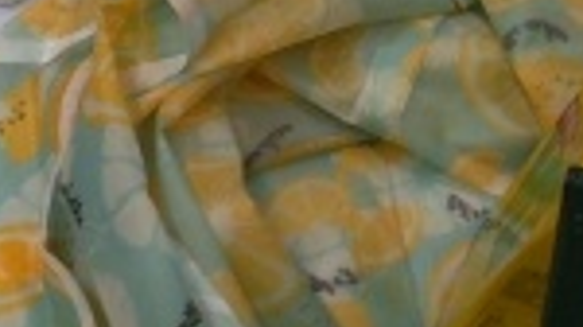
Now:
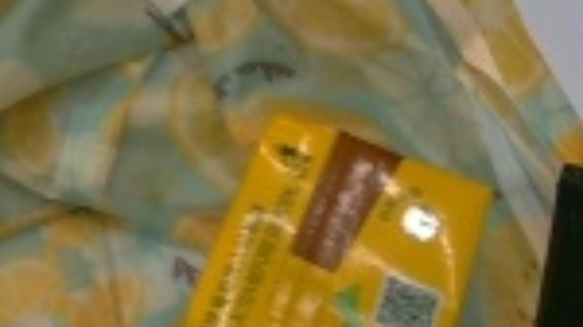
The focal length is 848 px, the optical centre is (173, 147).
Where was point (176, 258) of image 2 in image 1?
[450, 195]
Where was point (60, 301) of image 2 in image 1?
[349, 217]
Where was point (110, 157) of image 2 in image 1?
[408, 91]
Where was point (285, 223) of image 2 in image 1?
out of view
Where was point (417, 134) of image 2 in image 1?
out of view
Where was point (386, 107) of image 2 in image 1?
out of view
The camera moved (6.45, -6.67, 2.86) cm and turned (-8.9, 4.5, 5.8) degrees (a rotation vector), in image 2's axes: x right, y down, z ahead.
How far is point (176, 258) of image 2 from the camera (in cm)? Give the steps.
Match in image 1: (450, 195)
Lens distortion: small
With the camera's turn undone = (450, 195) rotated by (8.9, -4.5, -5.8) degrees = (376, 39)
Shift in y = 39 - 258 = -219 px
Pixels from centre = 39 - 147 = -108 px
Depth = (focal length * move down - pixels from centre * move ahead) / shift = (848 * (-6.67) - (-108) * 2.86) / (-219) = (-5656.16 - (-308.88)) / (-219) = -5347.28 / (-219) = 24.4 cm
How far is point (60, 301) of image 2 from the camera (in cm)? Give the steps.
Match in image 1: (349, 217)
Lens distortion: small
With the camera's turn undone = (349, 217) rotated by (8.9, -4.5, -5.8) degrees = (280, 71)
Shift in y = 71 - 301 = -230 px
Pixels from centre = 71 - 147 = -76 px
Depth = (focal length * move down - pixels from centre * move ahead) / shift = (848 * (-6.67) - (-76) * 2.86) / (-230) = (-5656.16 - (-217.36)) / (-230) = -5438.8 / (-230) = 23.6 cm
